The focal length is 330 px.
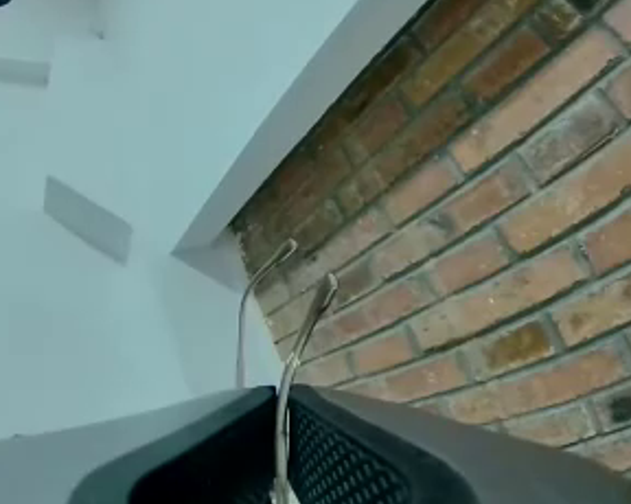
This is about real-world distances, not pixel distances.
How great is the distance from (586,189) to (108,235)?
2.679 feet

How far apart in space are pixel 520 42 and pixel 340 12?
22.2 centimetres

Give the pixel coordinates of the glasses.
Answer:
(283,426)

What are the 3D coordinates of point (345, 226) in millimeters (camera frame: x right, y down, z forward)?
(47, -40, 525)

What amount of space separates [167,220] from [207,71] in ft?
0.965

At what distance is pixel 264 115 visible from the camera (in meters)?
0.406

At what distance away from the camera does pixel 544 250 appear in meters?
0.337

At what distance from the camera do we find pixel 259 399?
0.098 m

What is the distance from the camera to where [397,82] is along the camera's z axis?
1.435 feet

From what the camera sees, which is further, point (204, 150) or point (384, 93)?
point (204, 150)

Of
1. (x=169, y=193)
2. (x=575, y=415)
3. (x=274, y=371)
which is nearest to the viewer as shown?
(x=575, y=415)

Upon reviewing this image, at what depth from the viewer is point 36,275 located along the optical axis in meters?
0.536

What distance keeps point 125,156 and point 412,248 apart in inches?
26.67

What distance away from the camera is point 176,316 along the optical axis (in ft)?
1.993

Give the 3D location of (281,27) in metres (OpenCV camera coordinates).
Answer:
(-0.040, -0.281, 0.360)

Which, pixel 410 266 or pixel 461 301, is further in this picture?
pixel 410 266

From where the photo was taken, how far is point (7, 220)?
21.19 inches

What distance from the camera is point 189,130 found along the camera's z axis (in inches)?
20.46
